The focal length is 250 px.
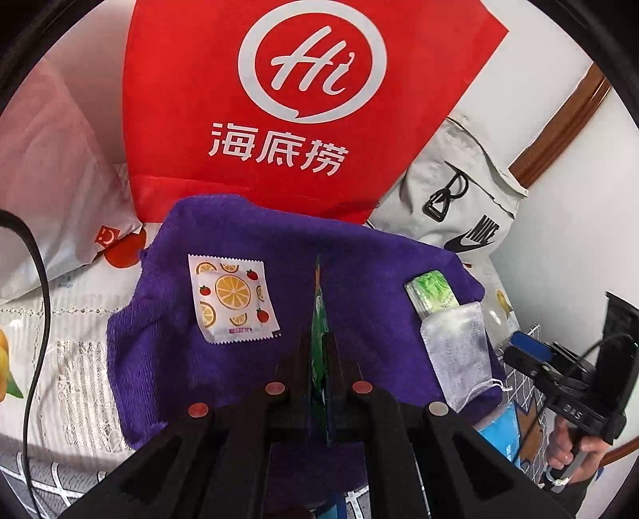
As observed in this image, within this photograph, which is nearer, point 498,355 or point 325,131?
point 325,131

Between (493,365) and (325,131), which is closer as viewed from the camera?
(325,131)

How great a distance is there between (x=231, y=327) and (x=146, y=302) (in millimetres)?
61

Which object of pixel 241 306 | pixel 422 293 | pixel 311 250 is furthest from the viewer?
pixel 422 293

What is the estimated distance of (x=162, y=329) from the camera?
115mm

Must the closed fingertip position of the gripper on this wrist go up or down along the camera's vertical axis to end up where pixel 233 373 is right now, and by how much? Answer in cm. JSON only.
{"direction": "down", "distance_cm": 2.8}

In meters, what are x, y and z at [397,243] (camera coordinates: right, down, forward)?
(0.088, -0.036, 0.252)

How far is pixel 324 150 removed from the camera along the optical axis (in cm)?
15.6

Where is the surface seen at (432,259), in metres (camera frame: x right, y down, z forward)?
(0.143, -0.022, 0.276)

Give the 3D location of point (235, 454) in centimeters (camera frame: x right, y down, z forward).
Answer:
(-1.9, 4.3, 4.5)

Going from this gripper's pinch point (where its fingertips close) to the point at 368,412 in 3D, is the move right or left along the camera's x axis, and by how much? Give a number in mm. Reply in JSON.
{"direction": "right", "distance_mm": 17}

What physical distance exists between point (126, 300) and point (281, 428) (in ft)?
0.513

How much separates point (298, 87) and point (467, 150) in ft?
0.671

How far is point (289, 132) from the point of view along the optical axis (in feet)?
0.455

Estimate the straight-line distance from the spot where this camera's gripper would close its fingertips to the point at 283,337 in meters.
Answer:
0.054

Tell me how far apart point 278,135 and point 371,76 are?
2.81 inches

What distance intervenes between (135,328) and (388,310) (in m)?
0.213

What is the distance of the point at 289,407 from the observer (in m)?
0.070

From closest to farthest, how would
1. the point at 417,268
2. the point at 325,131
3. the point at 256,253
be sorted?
the point at 325,131 → the point at 256,253 → the point at 417,268

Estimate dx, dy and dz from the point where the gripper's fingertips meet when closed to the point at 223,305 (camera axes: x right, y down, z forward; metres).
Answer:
(-0.061, -0.016, 0.024)

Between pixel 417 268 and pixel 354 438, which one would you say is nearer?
pixel 354 438

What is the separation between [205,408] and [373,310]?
0.187 meters

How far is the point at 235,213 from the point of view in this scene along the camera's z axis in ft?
0.575

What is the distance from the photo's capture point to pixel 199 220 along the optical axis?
163mm

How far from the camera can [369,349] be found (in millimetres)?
203

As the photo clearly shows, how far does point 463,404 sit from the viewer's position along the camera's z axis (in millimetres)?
197

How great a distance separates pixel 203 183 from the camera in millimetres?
160
